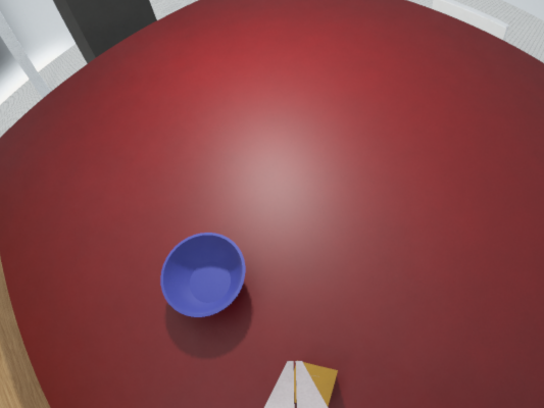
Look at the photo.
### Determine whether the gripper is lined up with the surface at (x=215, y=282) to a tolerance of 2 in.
no

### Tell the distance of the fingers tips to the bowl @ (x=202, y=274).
approx. 10 in

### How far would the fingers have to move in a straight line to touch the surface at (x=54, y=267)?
approx. 17 in

